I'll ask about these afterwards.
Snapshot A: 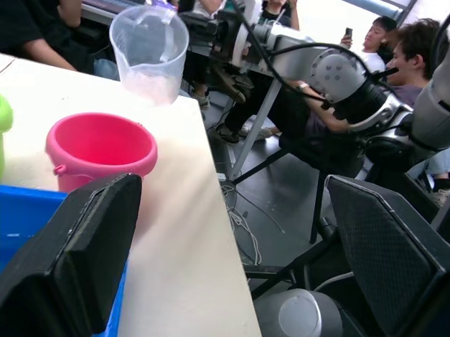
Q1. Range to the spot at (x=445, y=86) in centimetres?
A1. 28.8 cm.

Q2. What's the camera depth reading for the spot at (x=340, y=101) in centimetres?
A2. 36.7 cm.

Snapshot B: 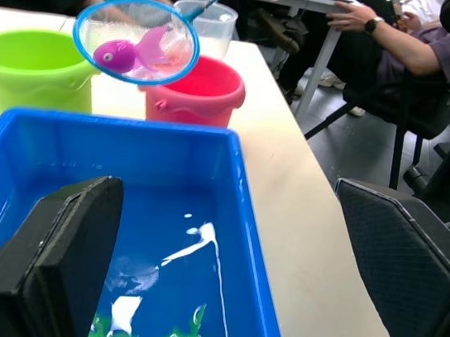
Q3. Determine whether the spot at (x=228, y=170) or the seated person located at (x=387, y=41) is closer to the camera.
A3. The spot at (x=228, y=170).

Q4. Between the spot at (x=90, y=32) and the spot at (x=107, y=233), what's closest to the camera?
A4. The spot at (x=107, y=233).

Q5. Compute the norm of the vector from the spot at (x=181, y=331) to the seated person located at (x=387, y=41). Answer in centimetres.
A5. 114.7 cm.

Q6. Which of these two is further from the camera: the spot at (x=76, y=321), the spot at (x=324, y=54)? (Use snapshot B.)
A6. The spot at (x=324, y=54).

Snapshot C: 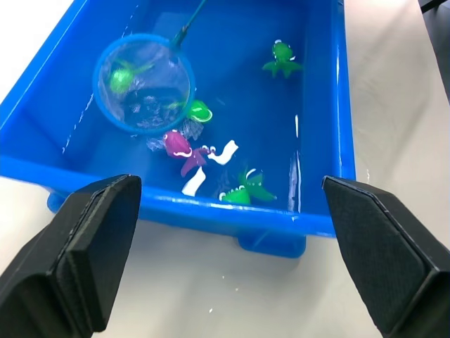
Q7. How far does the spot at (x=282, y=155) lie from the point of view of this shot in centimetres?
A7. 20.8 cm.

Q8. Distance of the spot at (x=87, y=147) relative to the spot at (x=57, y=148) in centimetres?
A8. 2.0 cm.

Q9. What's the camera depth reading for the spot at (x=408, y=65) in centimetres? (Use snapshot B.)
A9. 106.4 cm.

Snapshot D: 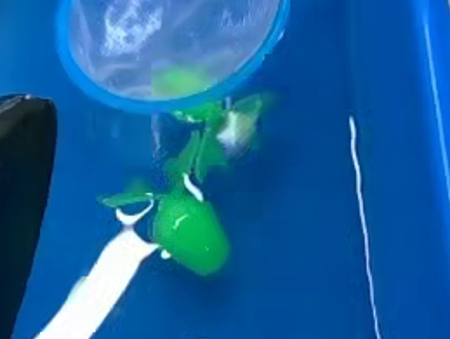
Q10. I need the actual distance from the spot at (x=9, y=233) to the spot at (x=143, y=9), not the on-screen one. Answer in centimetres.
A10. 14.4 cm.

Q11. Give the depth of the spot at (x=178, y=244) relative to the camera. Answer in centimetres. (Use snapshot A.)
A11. 32.1 cm.

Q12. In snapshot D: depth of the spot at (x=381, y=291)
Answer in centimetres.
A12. 17.9 cm.

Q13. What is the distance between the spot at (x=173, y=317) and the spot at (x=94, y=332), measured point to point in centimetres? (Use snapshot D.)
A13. 2.0 cm.

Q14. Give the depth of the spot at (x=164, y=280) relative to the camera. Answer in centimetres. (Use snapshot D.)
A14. 18.5 cm.

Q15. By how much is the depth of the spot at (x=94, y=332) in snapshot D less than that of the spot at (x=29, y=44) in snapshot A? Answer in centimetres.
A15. 71.4 cm.

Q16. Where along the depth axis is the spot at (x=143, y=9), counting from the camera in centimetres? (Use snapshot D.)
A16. 21.4 cm.

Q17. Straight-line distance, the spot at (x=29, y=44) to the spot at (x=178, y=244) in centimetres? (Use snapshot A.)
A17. 93.8 cm.

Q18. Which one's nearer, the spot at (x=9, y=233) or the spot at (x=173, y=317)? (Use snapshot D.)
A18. The spot at (x=9, y=233).

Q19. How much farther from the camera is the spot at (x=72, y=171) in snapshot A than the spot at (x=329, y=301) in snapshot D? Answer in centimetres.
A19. 6.5 cm.

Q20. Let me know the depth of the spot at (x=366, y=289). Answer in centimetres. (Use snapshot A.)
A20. 7.7 cm.

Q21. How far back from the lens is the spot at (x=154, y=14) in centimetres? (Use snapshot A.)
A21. 32.8 cm.

